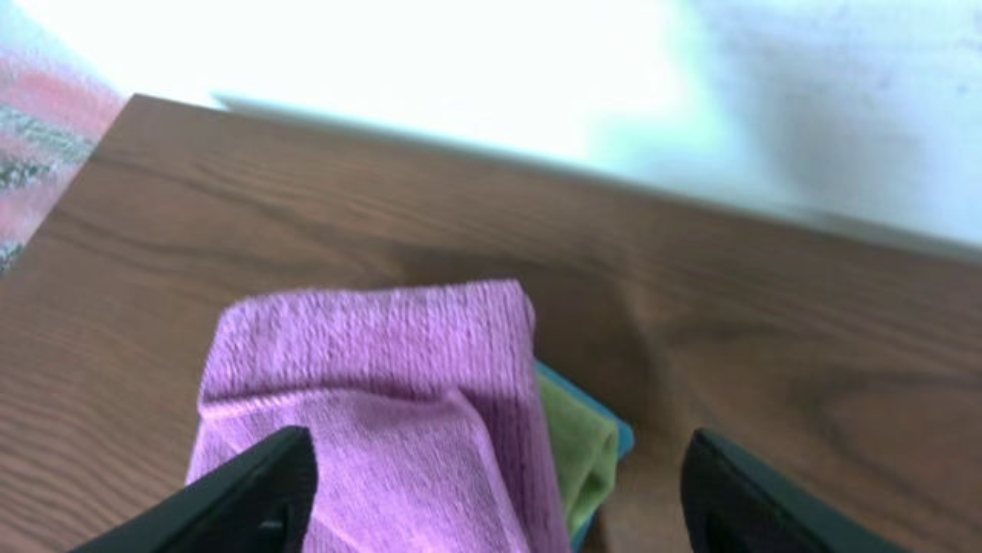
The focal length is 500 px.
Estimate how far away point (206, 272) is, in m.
0.379
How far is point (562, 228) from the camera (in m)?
0.333
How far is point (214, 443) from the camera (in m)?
0.204
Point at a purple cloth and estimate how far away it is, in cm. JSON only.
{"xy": [407, 344], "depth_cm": 19.6}
